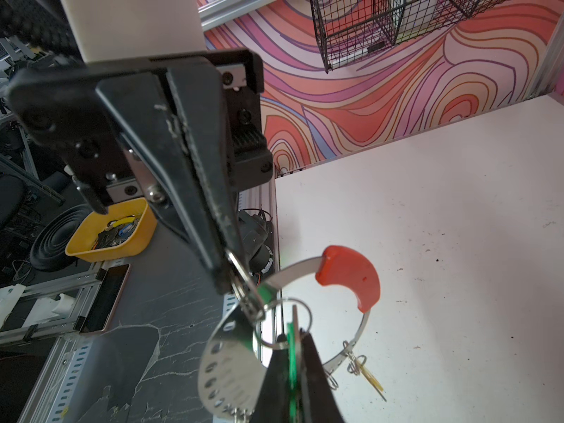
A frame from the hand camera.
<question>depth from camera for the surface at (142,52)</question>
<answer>10.7 cm</answer>
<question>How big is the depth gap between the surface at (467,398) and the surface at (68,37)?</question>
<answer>20.6 cm</answer>
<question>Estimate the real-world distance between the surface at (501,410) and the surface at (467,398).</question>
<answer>3.6 cm</answer>
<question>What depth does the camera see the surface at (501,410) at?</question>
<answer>30.0 cm</answer>
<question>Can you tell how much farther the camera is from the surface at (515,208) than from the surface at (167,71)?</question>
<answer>34.0 cm</answer>
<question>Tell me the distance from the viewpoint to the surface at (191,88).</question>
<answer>9.2 cm</answer>
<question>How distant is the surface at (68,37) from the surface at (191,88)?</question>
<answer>7.1 cm</answer>
